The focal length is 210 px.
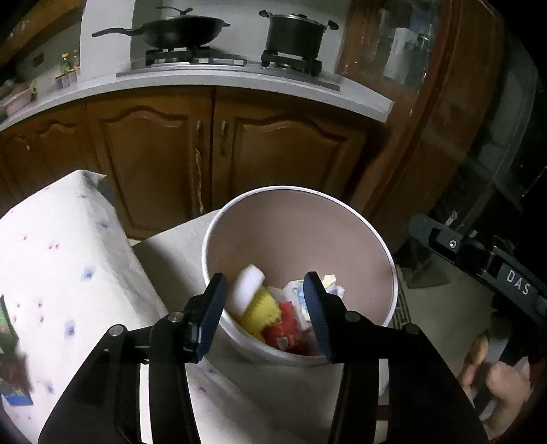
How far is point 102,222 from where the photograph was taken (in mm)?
210

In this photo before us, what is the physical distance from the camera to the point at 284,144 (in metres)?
0.581

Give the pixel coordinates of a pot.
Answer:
(293, 32)

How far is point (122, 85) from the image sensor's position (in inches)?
15.56

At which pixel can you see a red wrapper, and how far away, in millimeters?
(285, 329), 248 millimeters

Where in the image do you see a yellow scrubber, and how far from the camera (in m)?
[261, 313], 0.234 m

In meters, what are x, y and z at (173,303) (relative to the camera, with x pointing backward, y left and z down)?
(-0.361, 0.176, 0.154)

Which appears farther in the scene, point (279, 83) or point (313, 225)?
point (279, 83)

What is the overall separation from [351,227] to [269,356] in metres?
0.190

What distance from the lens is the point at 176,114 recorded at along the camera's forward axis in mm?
497

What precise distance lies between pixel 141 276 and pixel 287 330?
7.43 inches

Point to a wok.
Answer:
(184,30)

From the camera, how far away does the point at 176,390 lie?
0.136 feet

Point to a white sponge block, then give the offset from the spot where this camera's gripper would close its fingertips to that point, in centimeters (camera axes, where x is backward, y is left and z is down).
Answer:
(247, 289), offset (-12.4, 2.1, 4.7)

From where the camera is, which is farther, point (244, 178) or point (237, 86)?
point (244, 178)

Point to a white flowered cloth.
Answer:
(61, 273)

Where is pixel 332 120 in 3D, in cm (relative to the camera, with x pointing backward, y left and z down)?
(-51.4, -18.9, -28.8)

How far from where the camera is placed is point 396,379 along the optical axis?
4.9 centimetres

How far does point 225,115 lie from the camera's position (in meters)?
0.513

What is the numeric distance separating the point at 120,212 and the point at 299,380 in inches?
35.81

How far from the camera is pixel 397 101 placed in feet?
1.501

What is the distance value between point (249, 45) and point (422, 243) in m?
1.090

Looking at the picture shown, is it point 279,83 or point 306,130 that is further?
point 306,130
